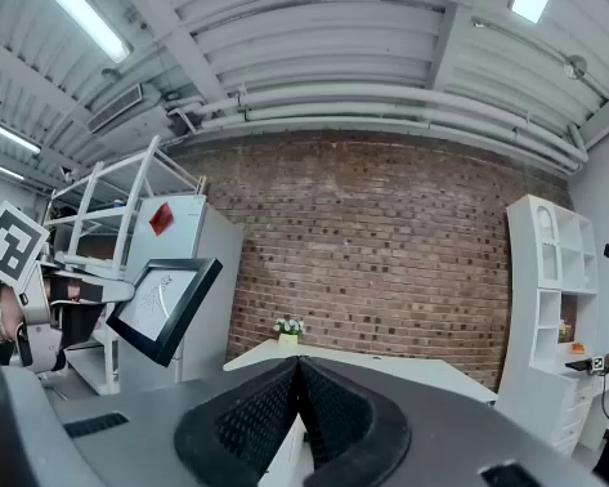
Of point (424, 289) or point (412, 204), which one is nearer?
point (424, 289)

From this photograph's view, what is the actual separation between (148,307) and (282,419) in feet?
0.680

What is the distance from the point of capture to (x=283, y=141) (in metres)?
1.657

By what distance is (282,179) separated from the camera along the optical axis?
1555 millimetres

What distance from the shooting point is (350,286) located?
1.270 m

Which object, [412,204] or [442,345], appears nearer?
[442,345]

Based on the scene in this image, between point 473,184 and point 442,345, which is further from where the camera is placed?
point 473,184

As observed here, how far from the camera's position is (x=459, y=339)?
104.3cm

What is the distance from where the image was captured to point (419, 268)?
3.992 feet

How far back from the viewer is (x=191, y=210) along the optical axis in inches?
35.83

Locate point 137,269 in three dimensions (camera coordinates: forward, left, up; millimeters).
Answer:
(884, 939, -126)

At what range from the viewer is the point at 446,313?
1.108m

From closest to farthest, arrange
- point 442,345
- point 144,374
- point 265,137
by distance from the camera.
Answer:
point 144,374 < point 442,345 < point 265,137

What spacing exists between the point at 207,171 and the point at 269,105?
2.736 feet

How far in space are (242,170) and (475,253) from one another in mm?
1981

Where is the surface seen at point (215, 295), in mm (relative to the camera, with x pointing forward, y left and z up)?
(1100, 546, -312)

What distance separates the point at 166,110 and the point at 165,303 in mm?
2182

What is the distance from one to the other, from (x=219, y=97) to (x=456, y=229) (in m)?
2.261

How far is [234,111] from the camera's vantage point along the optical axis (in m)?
1.491

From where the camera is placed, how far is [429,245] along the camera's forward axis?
1.239 m

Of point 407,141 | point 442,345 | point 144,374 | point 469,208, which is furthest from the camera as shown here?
point 407,141

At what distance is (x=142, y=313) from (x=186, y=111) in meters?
2.011

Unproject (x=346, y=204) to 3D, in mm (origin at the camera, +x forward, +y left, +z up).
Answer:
(1412, -310, 291)
